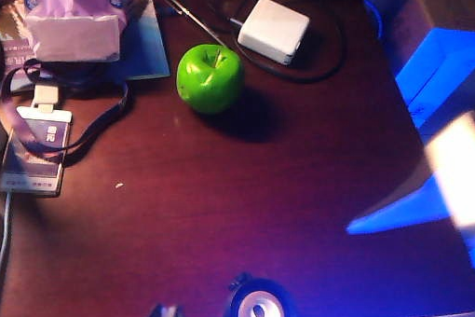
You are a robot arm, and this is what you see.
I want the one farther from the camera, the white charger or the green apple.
the white charger
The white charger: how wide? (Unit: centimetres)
approx. 7.8 centimetres
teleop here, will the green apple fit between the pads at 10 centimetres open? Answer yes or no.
yes
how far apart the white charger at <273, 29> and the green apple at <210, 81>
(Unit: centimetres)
approx. 16.1 centimetres
